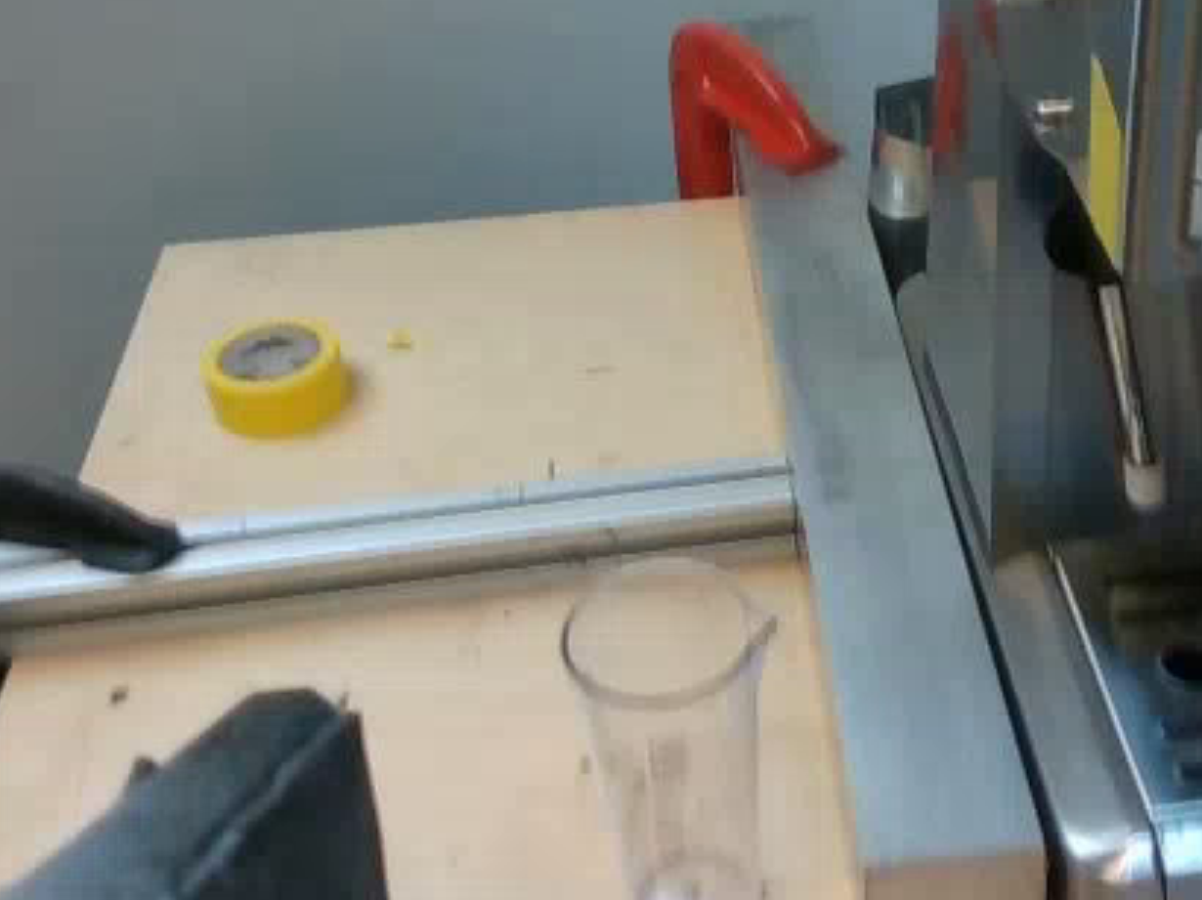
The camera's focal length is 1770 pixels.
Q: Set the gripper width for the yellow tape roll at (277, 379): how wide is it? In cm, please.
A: 5.4 centimetres
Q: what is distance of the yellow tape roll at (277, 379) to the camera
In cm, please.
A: 72.4 centimetres
